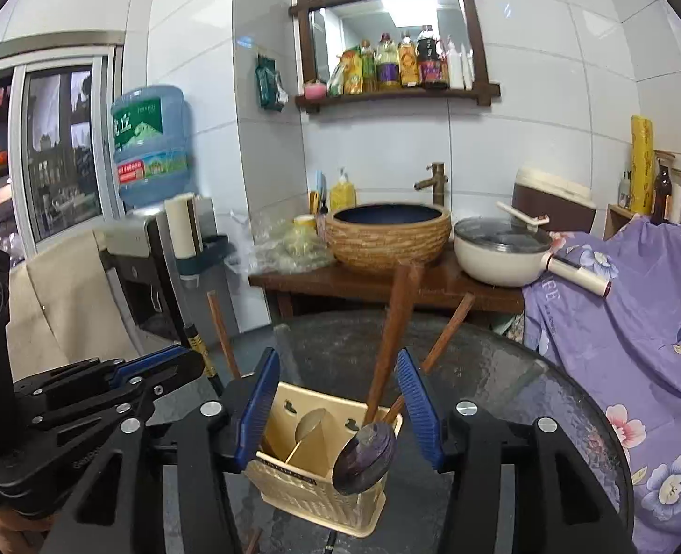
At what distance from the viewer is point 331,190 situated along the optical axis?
109.0cm

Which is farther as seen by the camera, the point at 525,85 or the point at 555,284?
the point at 525,85

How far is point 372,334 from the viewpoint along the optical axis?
0.554 metres

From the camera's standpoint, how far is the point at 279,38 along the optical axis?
0.823 m

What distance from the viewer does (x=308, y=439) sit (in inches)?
8.12

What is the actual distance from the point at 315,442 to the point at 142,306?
99.3 centimetres

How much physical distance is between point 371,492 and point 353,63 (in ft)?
3.736

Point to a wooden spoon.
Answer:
[394,332]

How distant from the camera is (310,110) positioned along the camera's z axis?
1021 mm

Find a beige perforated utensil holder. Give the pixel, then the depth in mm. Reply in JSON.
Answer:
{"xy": [310, 486], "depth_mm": 163}

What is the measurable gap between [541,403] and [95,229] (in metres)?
1.313

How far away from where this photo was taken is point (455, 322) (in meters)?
0.171

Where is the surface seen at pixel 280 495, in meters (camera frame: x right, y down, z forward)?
(-0.058, 0.212, 0.215)

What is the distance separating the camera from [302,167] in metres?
1.134

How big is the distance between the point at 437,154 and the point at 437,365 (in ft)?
2.653

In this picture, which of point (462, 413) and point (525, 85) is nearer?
point (462, 413)

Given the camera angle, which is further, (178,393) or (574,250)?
(574,250)

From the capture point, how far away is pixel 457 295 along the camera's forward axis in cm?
65.7

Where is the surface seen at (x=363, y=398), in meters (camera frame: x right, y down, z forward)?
(0.035, 0.182, 0.405)
